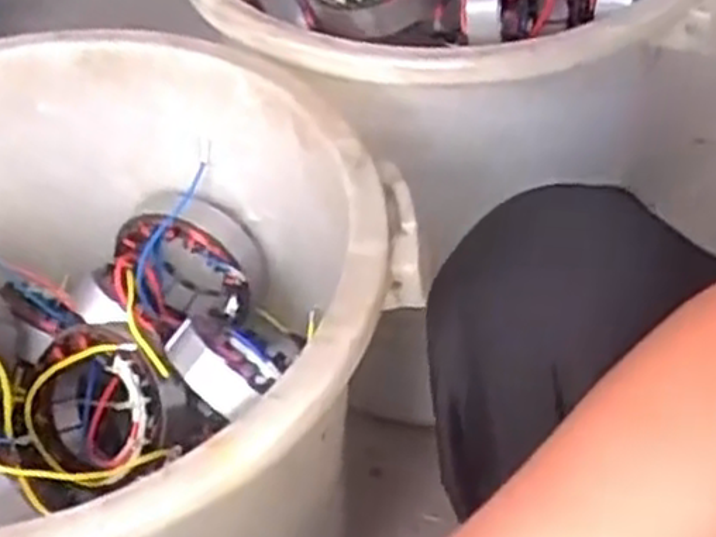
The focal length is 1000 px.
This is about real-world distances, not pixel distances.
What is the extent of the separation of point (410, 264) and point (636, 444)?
0.661ft

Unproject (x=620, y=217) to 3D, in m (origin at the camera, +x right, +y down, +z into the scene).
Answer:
(0.129, -0.025, 0.500)

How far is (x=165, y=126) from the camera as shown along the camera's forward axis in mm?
722

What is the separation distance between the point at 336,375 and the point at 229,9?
0.34 meters

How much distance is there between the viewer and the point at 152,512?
0.44 m

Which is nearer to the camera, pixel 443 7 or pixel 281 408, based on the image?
pixel 281 408

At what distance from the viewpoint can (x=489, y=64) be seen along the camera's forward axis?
25.70 inches

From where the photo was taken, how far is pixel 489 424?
47.7 cm

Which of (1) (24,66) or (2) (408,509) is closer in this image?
(1) (24,66)

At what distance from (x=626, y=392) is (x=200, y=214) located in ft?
1.42

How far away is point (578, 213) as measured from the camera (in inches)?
19.45

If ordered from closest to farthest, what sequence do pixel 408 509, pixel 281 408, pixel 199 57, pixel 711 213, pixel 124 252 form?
pixel 281 408 → pixel 199 57 → pixel 124 252 → pixel 408 509 → pixel 711 213

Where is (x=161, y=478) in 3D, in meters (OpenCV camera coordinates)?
(-0.088, 0.094, 0.445)

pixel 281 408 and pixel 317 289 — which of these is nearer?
pixel 281 408

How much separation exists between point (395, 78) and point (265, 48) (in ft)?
0.31

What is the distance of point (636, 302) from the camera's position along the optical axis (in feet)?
1.56

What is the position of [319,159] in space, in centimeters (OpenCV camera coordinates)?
(-2.4, -6.6, 61.4)

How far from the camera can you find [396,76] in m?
0.66

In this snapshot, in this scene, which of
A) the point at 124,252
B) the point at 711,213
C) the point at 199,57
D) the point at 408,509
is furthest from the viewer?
the point at 711,213

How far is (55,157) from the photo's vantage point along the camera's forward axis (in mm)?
741

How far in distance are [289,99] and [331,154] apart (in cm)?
7.4

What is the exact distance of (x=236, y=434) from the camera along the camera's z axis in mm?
458

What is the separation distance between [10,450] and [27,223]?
0.680 ft
